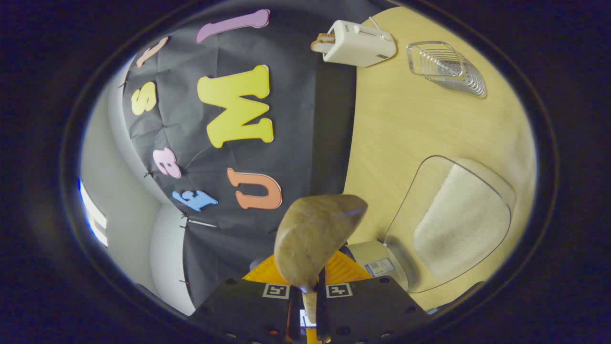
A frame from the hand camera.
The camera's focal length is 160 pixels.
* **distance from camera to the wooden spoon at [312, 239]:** 7.0 cm
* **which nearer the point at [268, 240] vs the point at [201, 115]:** The point at [201, 115]
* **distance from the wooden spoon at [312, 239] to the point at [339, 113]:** 61.8 cm
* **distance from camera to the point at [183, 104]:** 43.6 cm
